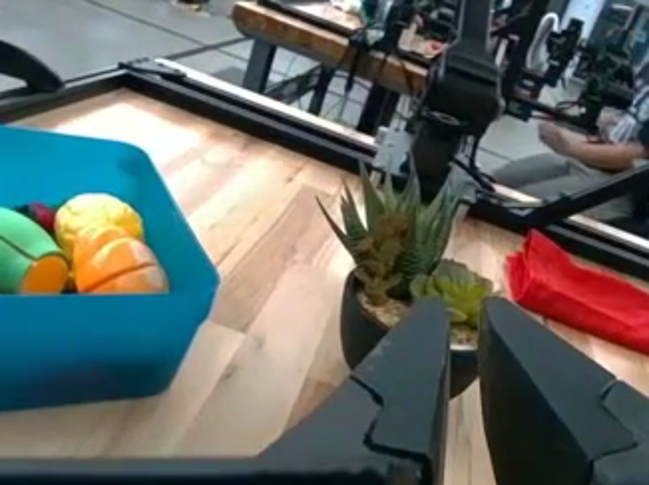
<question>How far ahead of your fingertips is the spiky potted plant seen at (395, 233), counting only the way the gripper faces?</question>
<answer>That'd be 26.3 cm.</answer>
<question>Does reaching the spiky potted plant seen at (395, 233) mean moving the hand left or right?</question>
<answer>Left, no doubt.</answer>
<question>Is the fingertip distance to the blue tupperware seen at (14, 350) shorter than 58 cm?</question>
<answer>yes</answer>
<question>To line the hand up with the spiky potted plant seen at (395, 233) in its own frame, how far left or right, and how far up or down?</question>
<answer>Move the gripper 2.3 cm left and 8.5 cm down.</answer>
